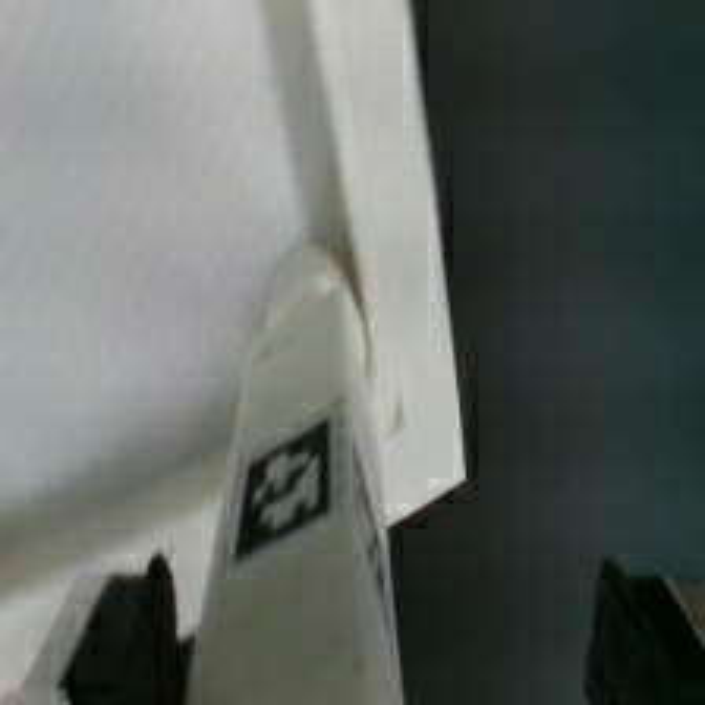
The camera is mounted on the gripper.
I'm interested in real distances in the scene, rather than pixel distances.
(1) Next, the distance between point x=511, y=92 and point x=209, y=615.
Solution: ~15.5 centimetres
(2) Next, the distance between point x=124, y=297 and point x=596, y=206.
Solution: ~18.6 centimetres
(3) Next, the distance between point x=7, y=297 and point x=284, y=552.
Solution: ~13.6 centimetres
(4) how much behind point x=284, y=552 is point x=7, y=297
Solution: ~7.8 centimetres
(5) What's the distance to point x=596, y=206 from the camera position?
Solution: ~20.7 centimetres
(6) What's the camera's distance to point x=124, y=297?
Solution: ~17.9 centimetres
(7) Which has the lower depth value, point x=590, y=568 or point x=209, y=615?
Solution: point x=209, y=615
